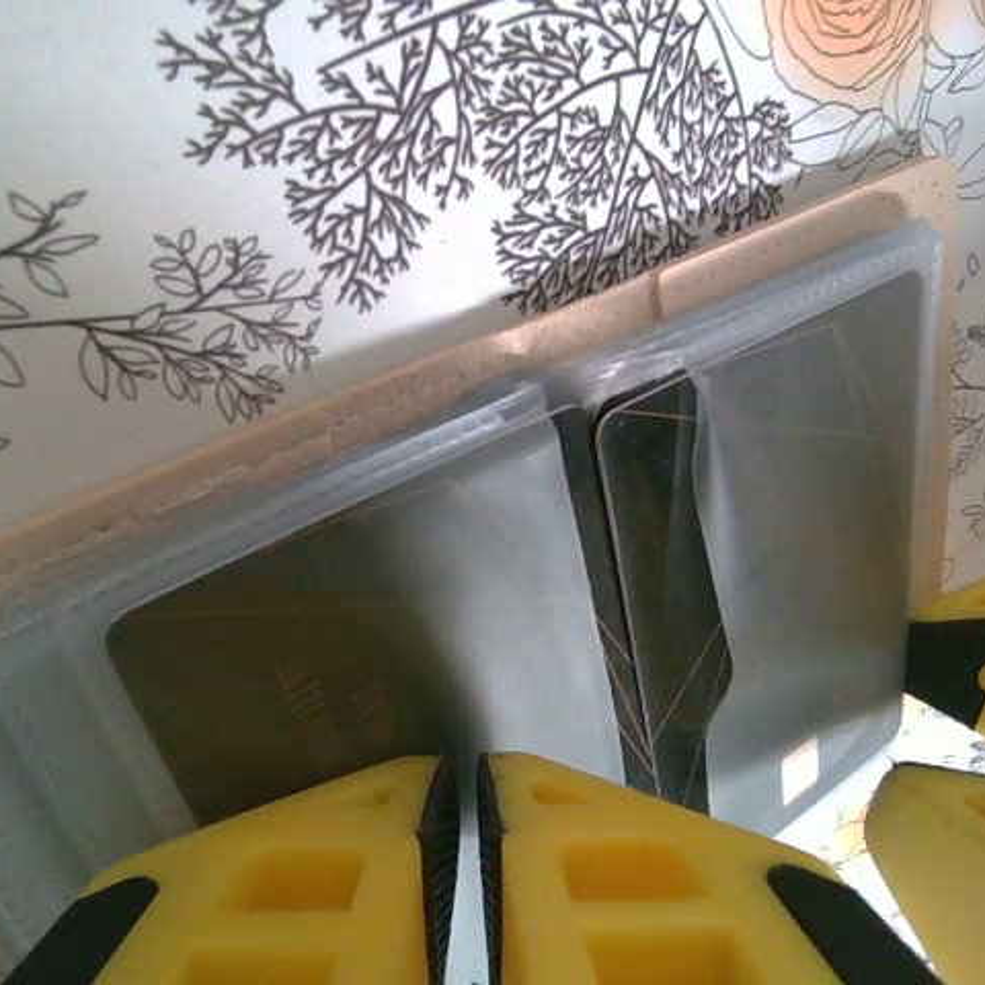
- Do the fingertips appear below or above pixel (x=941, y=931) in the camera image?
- In the camera image, the fingertips are above pixel (x=941, y=931).
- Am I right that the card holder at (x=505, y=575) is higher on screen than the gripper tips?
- Yes.
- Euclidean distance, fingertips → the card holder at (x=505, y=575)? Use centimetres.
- 2.6 centimetres, roughly.
